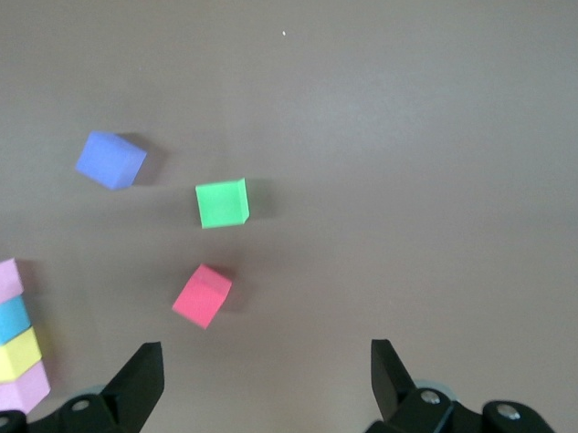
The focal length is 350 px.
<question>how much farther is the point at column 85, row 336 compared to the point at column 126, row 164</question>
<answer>0.103 m</answer>
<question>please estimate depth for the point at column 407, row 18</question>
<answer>0.506 m</answer>
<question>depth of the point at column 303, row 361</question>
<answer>0.605 m</answer>
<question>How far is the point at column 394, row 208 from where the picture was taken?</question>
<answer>0.555 m</answer>
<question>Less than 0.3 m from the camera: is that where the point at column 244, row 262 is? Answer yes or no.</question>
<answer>No</answer>
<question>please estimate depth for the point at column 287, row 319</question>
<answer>0.591 m</answer>
